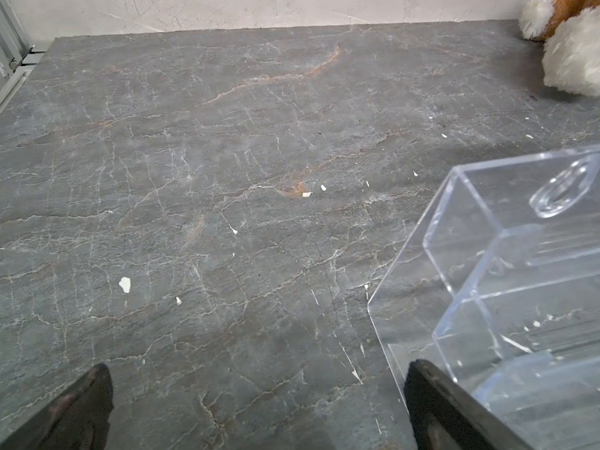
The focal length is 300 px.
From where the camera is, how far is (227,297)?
166 mm

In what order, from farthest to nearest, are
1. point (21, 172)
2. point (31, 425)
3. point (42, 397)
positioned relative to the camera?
point (21, 172) → point (42, 397) → point (31, 425)

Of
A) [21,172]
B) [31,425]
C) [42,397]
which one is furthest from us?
[21,172]

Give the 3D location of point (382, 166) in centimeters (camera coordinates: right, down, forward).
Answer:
(6.2, -4.3, 24.0)

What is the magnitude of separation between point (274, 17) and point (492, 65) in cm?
26.4

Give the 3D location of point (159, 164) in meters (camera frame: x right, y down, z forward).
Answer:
(-0.111, -0.045, 0.220)

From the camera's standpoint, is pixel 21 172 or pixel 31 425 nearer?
pixel 31 425

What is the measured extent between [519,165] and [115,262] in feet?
0.644

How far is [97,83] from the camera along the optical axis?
27.5 cm

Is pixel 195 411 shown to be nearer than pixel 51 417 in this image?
No

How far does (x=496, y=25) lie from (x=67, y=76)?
0.523 m

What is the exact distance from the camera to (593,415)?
156mm

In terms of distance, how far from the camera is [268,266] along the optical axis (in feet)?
0.592

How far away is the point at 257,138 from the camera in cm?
24.7

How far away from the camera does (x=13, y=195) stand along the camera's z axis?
0.189 m

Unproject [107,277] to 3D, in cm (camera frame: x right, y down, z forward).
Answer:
(-11.4, 2.9, 16.4)

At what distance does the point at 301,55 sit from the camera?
33.6cm

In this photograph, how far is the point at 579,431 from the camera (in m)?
0.152

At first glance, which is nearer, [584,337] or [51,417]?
[51,417]

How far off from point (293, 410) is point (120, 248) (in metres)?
0.133

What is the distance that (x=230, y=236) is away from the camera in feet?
0.621

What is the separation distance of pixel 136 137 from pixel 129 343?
0.537 feet

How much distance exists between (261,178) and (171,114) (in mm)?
112
